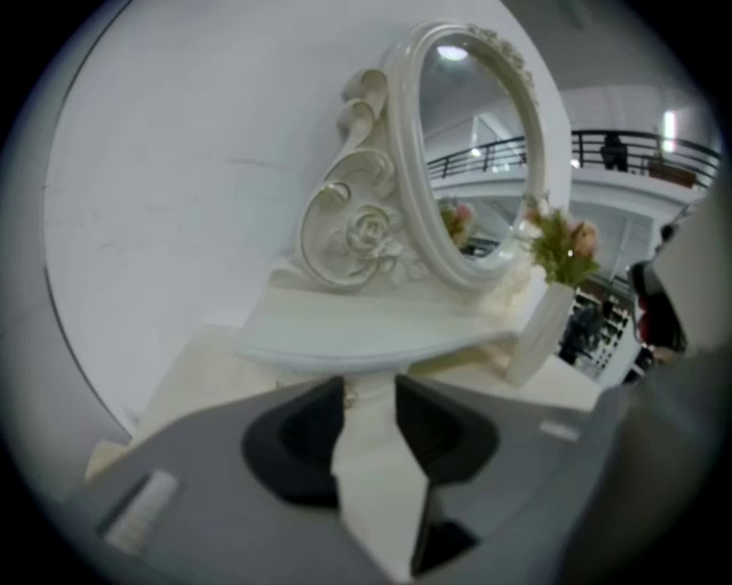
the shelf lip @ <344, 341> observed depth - 0.150 metres
